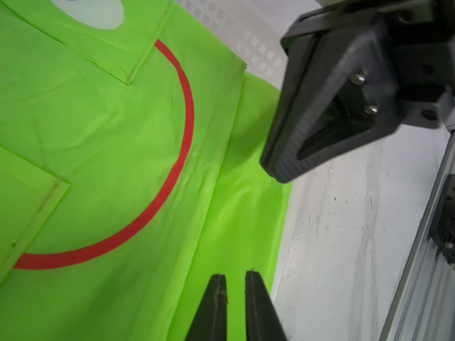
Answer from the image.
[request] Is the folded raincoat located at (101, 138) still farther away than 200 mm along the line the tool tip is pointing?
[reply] no
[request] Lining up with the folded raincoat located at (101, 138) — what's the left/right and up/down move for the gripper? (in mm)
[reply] 85 mm left, then 22 mm up
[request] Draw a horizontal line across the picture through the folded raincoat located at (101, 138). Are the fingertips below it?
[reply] yes
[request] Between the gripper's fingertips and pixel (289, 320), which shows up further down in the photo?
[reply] pixel (289, 320)
